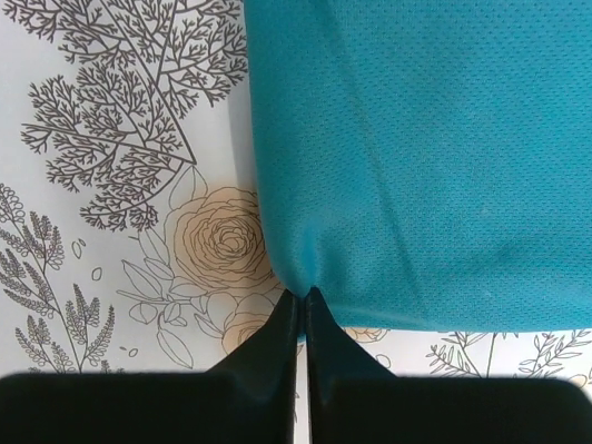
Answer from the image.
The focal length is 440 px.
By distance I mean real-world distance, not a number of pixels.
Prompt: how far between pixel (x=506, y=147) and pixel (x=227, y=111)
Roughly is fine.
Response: The estimated distance from pixel (x=227, y=111) to pixel (x=506, y=147) is 8 cm.

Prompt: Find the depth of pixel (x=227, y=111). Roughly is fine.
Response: Seen from the camera, pixel (x=227, y=111) lies at a depth of 12 cm.

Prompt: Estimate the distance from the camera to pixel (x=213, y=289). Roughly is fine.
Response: The photo places pixel (x=213, y=289) at a depth of 15 cm.

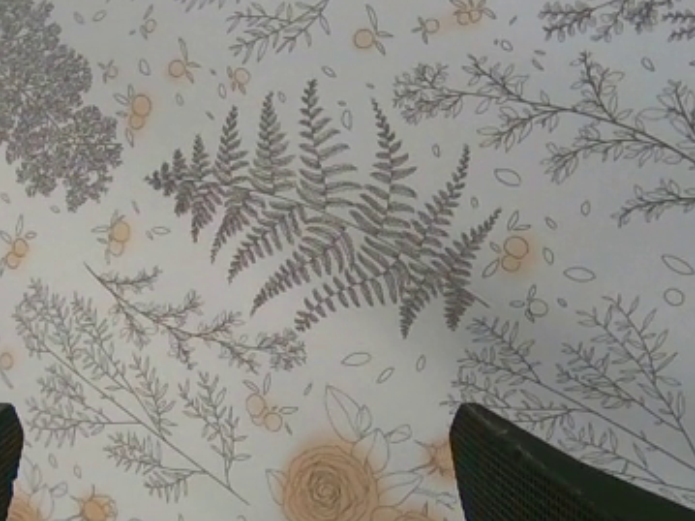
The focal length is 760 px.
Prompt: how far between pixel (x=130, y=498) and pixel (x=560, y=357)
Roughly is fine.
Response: The estimated distance from pixel (x=560, y=357) to pixel (x=130, y=498) is 20 cm.

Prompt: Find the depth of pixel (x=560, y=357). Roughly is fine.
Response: Seen from the camera, pixel (x=560, y=357) lies at a depth of 29 cm.

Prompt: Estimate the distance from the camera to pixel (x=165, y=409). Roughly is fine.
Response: The photo places pixel (x=165, y=409) at a depth of 34 cm.

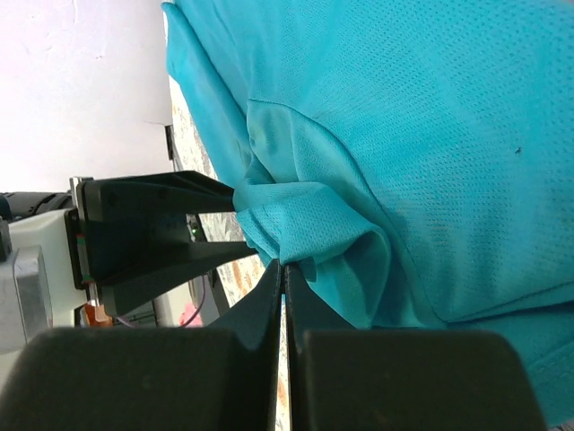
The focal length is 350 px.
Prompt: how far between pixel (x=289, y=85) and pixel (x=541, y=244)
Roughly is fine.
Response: The estimated distance from pixel (x=541, y=244) to pixel (x=289, y=85) is 14 cm.

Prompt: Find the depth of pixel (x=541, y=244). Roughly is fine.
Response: Seen from the camera, pixel (x=541, y=244) lies at a depth of 9 cm.

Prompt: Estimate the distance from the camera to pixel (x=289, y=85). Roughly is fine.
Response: The photo places pixel (x=289, y=85) at a depth of 19 cm.

